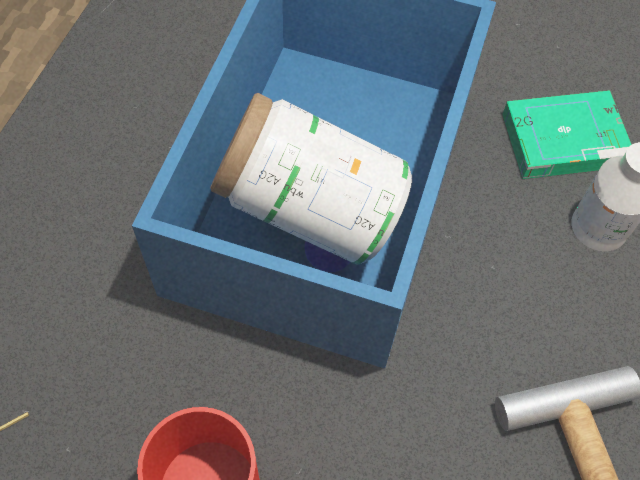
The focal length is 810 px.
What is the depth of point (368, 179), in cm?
57.8
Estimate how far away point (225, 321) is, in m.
0.68
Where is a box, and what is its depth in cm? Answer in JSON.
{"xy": [565, 133], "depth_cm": 74.9}
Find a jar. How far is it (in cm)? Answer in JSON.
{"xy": [313, 180], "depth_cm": 57.0}
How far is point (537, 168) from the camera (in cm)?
73.6
